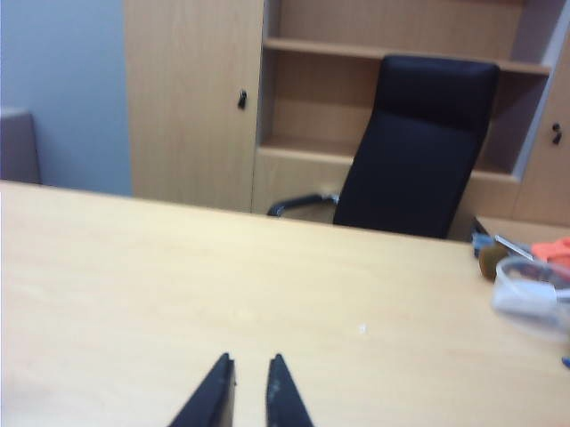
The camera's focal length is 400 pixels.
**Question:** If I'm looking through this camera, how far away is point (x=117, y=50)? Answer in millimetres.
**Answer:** 2167 mm

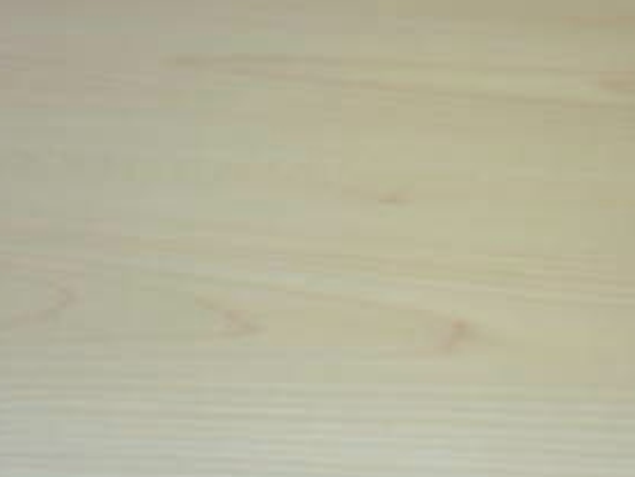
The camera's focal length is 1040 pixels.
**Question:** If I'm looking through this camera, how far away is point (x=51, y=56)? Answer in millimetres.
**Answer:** 519 mm

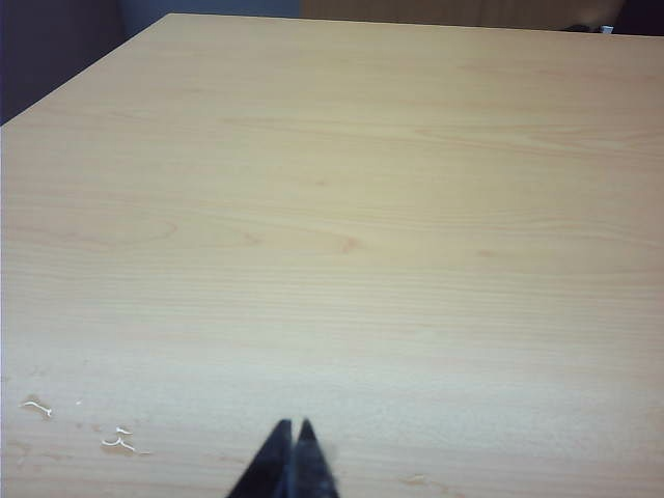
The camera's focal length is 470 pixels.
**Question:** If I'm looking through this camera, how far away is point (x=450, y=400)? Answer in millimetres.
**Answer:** 238 mm

